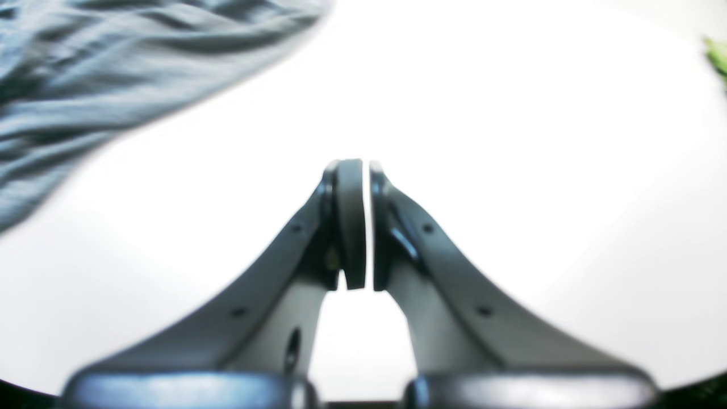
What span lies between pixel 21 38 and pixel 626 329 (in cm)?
50.3

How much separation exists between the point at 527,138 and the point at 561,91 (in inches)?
3.41

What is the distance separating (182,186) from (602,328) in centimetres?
31.2

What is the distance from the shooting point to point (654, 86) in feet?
1.169

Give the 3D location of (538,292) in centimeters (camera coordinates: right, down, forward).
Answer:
(12.6, 6.4, 22.5)

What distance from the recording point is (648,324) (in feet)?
0.758

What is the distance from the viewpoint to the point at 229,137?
229mm

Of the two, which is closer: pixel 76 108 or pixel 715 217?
pixel 76 108

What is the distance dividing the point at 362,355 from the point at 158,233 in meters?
0.148

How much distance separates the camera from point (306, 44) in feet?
0.912

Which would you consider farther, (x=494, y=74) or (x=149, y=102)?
(x=494, y=74)

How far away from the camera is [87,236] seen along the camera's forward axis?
0.191 m

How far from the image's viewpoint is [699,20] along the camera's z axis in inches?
17.28

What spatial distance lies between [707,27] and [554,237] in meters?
0.481

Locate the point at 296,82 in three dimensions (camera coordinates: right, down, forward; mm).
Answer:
(-57, -102, 259)

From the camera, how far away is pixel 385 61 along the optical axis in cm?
28.8

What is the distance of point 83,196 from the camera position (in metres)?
0.197

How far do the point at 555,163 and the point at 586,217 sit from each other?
5.3 centimetres

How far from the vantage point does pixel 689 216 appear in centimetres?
28.4

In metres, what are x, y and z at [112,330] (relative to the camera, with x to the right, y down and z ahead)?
(-0.142, 0.071, 0.174)

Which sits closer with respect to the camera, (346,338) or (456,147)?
(346,338)
